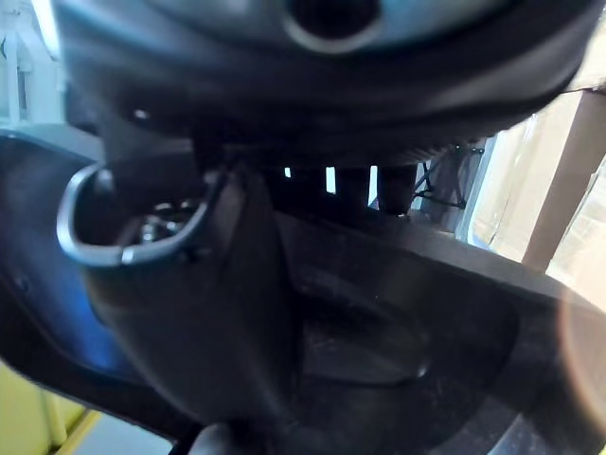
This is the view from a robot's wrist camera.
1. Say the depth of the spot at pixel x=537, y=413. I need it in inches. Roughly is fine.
about 3 in
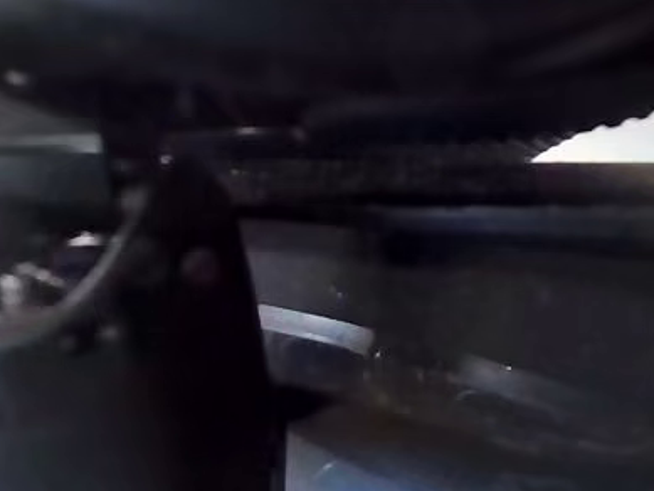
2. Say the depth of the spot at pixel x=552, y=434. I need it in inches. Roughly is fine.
about 3 in
